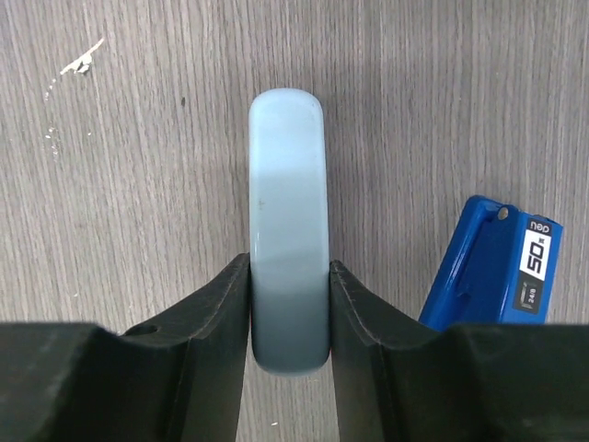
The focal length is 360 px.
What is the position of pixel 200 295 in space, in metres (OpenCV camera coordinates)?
(-0.026, 0.021, 0.100)

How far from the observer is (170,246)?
0.170 meters

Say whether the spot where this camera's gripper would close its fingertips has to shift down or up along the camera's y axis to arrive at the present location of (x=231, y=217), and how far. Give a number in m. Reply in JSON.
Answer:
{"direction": "up", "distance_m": 0.019}

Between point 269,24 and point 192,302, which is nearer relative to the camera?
point 192,302

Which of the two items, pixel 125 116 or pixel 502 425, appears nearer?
pixel 502 425

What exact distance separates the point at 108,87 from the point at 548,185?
22.0 cm

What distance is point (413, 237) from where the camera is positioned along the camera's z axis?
7.19 inches

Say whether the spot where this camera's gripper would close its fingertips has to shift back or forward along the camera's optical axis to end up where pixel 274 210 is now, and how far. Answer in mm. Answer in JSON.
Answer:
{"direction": "back", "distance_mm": 26}

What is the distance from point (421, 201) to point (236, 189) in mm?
92

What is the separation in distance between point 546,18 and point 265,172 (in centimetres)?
16.1

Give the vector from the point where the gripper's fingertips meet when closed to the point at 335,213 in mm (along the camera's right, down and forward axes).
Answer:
(22, -22, 27)

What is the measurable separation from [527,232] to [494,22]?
101 millimetres

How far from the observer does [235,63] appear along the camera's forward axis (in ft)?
0.523

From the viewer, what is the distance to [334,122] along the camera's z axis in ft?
0.554

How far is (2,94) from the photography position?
151mm

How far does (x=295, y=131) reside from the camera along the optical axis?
12.4cm

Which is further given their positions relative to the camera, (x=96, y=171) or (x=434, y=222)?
(x=434, y=222)

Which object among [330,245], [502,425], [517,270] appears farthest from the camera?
[330,245]

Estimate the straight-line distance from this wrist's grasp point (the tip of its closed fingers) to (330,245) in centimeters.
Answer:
3.6

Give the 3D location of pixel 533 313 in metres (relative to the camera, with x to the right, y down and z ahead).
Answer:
(0.099, 0.039, 0.149)

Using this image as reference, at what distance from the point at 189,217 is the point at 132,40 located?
8.0 cm

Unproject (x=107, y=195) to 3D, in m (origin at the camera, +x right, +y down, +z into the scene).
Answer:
(-0.086, -0.011, 0.163)

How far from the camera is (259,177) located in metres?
0.124

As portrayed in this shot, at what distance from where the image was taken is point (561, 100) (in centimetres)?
18.0

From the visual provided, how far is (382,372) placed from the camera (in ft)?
0.188

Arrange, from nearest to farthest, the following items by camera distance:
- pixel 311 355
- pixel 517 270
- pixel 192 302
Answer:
1. pixel 192 302
2. pixel 311 355
3. pixel 517 270

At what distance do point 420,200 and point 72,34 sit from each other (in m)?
0.173
